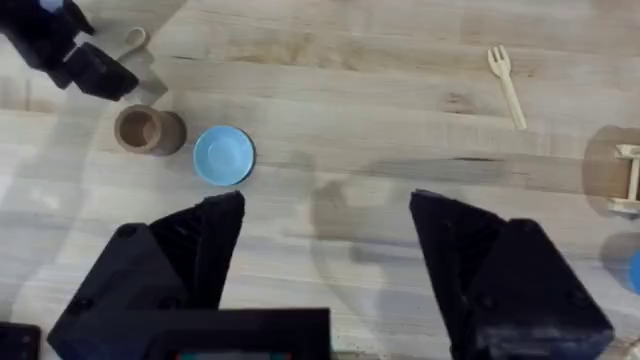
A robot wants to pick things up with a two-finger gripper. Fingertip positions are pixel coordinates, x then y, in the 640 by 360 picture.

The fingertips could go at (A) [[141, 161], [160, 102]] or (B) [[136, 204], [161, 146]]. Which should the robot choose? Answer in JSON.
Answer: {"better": "A", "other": "finger_hits_object"}

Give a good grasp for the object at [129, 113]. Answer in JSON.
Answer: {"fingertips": [[143, 162], [159, 102]]}

